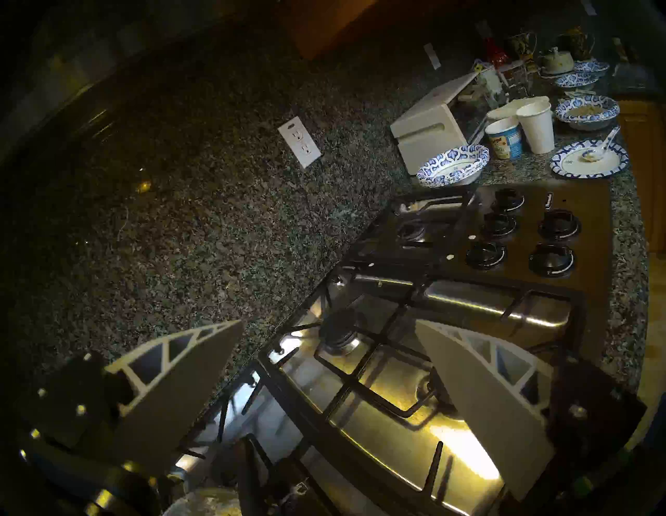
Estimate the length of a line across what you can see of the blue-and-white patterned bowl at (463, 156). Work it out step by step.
Physical size ≈ 17.6 cm
Opposite edges: (417, 178), (489, 154)
Apparent size = sqrt((489 - 417)^2 + (178 - 154)^2) = 76 px
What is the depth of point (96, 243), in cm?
38.7
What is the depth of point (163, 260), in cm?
45.7
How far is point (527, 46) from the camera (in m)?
0.961
